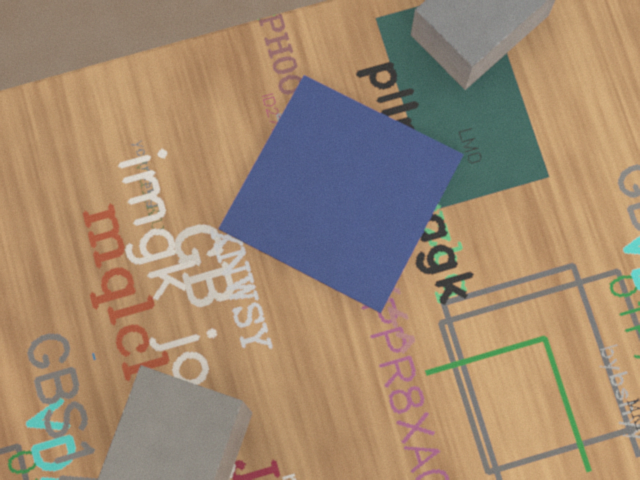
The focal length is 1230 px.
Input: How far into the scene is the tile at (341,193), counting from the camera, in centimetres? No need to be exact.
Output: ~53 centimetres
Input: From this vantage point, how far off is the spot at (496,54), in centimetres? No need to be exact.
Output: ~53 centimetres
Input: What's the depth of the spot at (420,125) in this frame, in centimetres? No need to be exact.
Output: ~54 centimetres
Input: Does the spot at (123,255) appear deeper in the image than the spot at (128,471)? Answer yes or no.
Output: yes
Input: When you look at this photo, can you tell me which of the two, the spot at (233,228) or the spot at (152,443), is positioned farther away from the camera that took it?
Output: the spot at (233,228)
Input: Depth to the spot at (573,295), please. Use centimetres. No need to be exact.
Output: ~52 centimetres
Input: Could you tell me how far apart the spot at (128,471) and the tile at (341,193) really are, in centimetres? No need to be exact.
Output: ~15 centimetres
